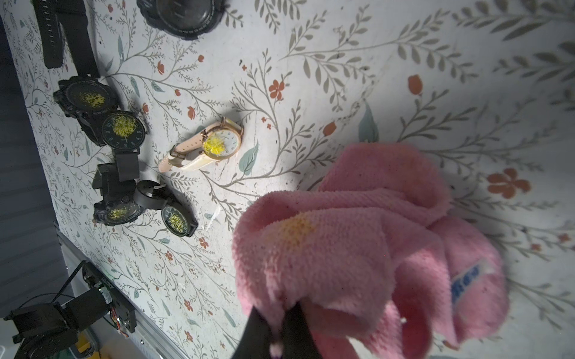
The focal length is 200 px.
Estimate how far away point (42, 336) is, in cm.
34.9
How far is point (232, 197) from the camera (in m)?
0.197
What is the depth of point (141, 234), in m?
0.312
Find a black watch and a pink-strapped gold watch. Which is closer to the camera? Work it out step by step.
Black watch: pixel (152, 195), depth ≈ 23.2 cm
Pink-strapped gold watch: pixel (218, 141), depth ≈ 16.3 cm
Compare the depths: 16.3 < 23.2
Answer: pink-strapped gold watch
